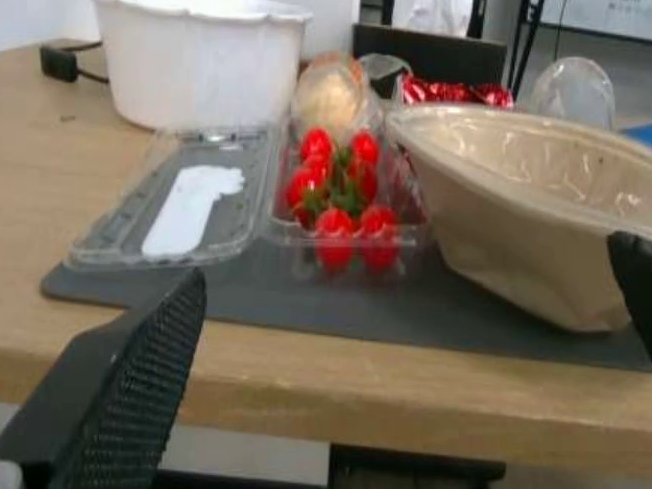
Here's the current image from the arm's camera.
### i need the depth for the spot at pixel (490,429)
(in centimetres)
20.7 centimetres

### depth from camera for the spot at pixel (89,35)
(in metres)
0.825 metres

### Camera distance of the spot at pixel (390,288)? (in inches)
10.9 inches

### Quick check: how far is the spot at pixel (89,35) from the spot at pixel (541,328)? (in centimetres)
81.7 centimetres

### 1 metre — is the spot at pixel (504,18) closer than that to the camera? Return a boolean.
False

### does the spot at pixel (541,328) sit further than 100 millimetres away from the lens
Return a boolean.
True

